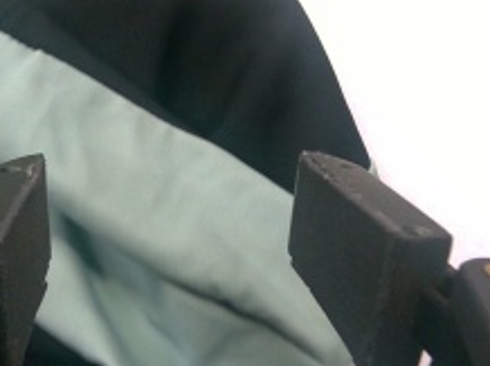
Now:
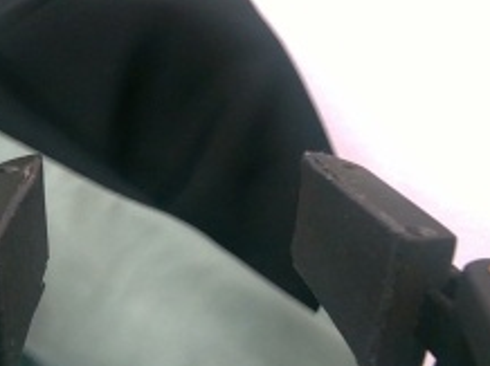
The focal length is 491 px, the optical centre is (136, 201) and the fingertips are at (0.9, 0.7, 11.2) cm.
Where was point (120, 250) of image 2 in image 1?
[174, 165]
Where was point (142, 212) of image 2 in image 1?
[189, 138]
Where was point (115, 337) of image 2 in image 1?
[176, 231]
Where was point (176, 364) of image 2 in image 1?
[225, 253]
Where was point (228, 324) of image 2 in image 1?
[263, 228]
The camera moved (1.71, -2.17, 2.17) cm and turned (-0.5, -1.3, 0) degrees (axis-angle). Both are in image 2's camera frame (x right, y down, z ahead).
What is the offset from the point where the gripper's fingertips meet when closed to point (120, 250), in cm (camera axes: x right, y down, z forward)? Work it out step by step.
Match in image 1: (174, 165)
Lens distortion: small
Corrected for the turn = (174, 165) rotated by (0.5, 1.3, 0) degrees = (185, 161)
Disparity in y = 161 - 250 = -89 px
Pixels from centre = 161 - 201 = -40 px
Depth = (focal length · move down - pixels from centre · move ahead) / disparity = (491 · (-2.17) - (-40) · 2.17) / (-89) = (-1065.47 - (-86.8)) / (-89) = -978.67 / (-89) = 11.0 cm
Right of the camera = (x - centre x) · depth / focal length = (120 - 136) · 11.0 / 491 = -0.4 cm
Down from the camera = (y - centre y) · depth / focal length = (250 - 201) · 11.0 / 491 = 1.1 cm
Offset = (right, down, depth) - fingertips = (-0.4, 1.1, 11.0) - (0.9, 0.7, 11.2) = (-1.3, 0.4, -0.2) cm
Between the fingers? yes
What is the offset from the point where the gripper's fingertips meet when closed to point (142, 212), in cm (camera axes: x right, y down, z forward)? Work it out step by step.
Match in image 1: (189, 138)
Lens distortion: small
Corrected for the turn = (189, 138) rotated by (0.5, 1.3, 0) degrees = (200, 133)
Disparity in y = 133 - 212 = -79 px
Pixels from centre = 133 - 201 = -68 px
Depth = (focal length · move down - pixels from centre · move ahead) / disparity = (491 · (-2.17) - (-68) · 2.17) / (-79) = (-1065.47 - (-147.56)) / (-79) = -917.91 / (-79) = 11.6 cm
Right of the camera = (x - centre x) · depth / focal length = (142 - 136) · 11.6 / 491 = 0.1 cm
Down from the camera = (y - centre y) · depth / focal length = (212 - 201) · 11.6 / 491 = 0.3 cm
Offset = (right, down, depth) - fingertips = (0.1, 0.3, 11.6) - (0.9, 0.7, 11.2) = (-0.8, -0.4, 0.4) cm
Between the fingers? maybe
